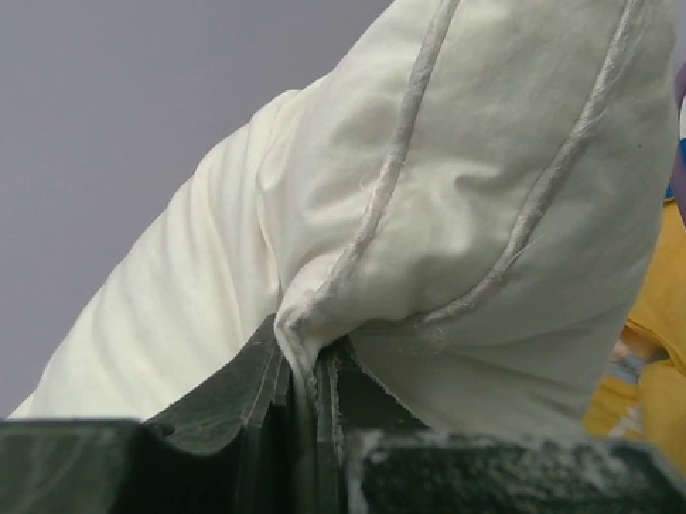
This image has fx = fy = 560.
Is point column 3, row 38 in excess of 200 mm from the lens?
Yes.

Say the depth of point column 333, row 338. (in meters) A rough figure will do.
I'd say 0.12 m.

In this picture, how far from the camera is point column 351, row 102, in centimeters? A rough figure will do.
Approximately 12 cm.

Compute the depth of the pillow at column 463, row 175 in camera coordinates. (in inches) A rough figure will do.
The depth is 4 in.

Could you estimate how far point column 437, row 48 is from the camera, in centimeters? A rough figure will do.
11 cm.

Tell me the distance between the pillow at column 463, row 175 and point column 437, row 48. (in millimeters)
My estimate is 26 mm.

